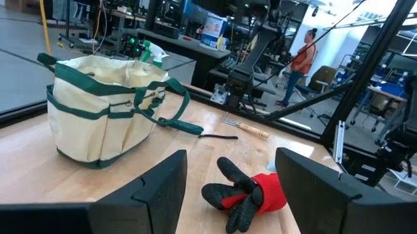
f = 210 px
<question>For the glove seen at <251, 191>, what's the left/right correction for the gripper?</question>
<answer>Right 5 cm.</answer>
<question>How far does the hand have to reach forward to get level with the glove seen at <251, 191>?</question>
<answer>16 cm.</answer>
